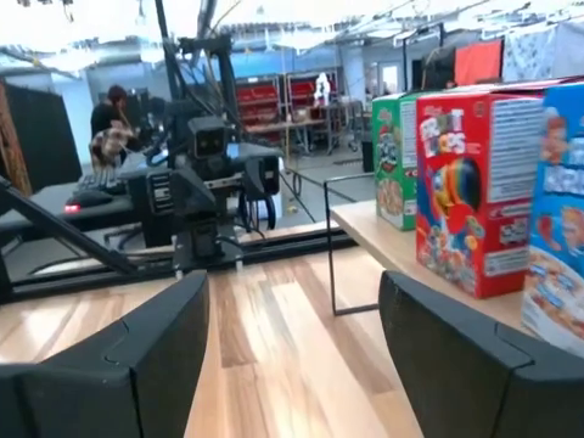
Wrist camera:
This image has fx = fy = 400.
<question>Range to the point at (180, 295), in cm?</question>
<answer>8.5 cm.</answer>
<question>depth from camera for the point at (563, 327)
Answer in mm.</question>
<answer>Roughly 225 mm from the viewpoint.</answer>
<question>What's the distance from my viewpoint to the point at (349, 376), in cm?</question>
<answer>The depth is 40.7 cm.</answer>
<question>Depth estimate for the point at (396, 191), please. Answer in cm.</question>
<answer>38.2 cm from the camera.</answer>
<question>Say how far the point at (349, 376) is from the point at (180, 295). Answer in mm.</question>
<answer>I get 363 mm.</answer>
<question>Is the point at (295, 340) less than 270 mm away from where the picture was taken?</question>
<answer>no</answer>
